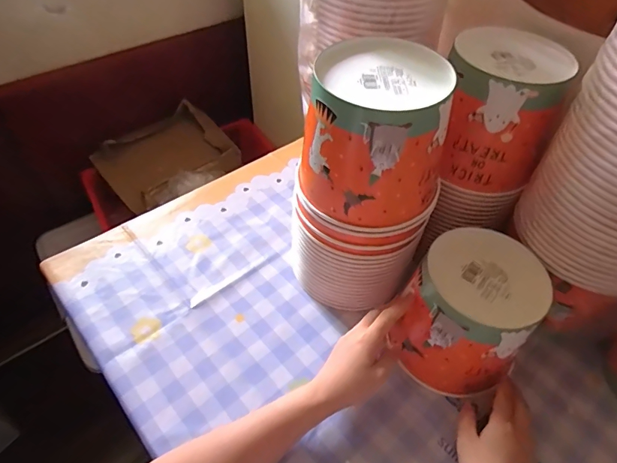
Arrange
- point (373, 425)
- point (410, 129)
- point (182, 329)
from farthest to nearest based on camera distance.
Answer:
point (182, 329), point (373, 425), point (410, 129)

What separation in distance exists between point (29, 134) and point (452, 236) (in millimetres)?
849

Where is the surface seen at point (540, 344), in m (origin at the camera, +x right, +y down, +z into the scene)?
(0.298, 0.146, 0.528)

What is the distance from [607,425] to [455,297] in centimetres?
25.0

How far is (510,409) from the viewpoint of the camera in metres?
0.425

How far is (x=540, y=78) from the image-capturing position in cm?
43.6

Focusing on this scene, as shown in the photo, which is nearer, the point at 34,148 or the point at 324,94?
the point at 324,94

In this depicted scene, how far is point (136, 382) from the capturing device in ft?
1.553

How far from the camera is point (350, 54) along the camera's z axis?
419 mm

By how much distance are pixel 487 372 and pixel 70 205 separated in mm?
1020

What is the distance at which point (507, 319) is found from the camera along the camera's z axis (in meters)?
0.406

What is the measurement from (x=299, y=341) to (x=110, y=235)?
319mm

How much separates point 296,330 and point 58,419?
1.123 meters

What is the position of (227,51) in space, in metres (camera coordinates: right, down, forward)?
(-0.201, -0.451, 1.053)

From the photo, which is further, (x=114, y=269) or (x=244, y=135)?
(x=244, y=135)

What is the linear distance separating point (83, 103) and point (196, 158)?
309 millimetres

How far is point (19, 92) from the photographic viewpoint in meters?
0.796

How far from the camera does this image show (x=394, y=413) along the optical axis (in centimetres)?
46.2

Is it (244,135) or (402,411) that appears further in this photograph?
(244,135)

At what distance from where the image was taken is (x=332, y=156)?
397 mm

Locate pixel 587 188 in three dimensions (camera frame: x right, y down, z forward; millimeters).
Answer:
(253, -39, 374)

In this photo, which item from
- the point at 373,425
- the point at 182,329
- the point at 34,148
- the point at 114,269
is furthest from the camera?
the point at 34,148

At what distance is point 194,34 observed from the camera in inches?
38.65
